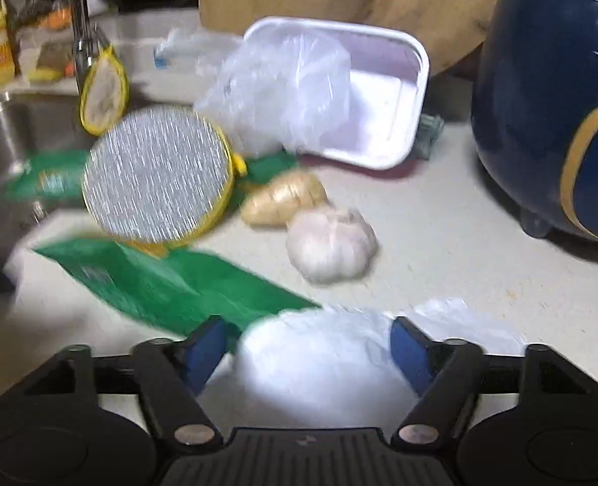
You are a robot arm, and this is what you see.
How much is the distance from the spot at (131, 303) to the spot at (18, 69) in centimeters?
The real-world distance between the spot at (131, 303) and the spot at (18, 69) is approximately 93.1 cm.
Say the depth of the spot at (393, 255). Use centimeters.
The spot at (393, 255) is at a depth of 24.6 cm.
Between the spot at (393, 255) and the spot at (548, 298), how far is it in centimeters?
The segment joining the spot at (548, 298) and the spot at (393, 255) has a length of 11.3 cm.
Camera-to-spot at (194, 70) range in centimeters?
Measured from the camera, the spot at (194, 70) is 31.7 cm away.
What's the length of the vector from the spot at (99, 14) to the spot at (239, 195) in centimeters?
The distance from the spot at (99, 14) to the spot at (239, 195) is 61.6 cm.
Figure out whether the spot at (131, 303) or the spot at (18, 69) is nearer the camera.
When the spot at (18, 69) and the spot at (131, 303) are compared by distance to the camera, the closer is the spot at (131, 303).
